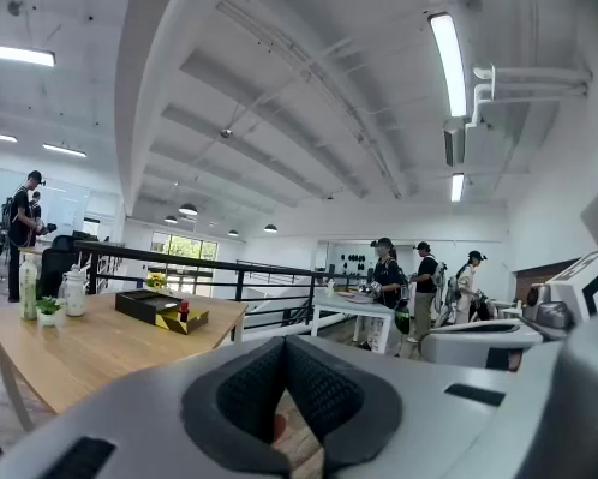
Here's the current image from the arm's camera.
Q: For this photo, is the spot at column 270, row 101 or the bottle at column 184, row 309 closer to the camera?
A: The bottle at column 184, row 309 is the nearer one.
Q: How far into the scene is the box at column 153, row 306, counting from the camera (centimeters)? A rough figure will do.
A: It's about 56 centimeters away.
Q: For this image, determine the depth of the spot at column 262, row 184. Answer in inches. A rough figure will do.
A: I'd estimate 230 inches.
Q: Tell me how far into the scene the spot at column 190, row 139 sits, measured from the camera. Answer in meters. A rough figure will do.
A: Looks like 3.58 meters.
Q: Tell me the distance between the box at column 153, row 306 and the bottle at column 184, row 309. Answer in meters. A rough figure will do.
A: My estimate is 0.13 meters.
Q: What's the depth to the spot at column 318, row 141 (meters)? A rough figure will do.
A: About 3.55 meters from the camera.
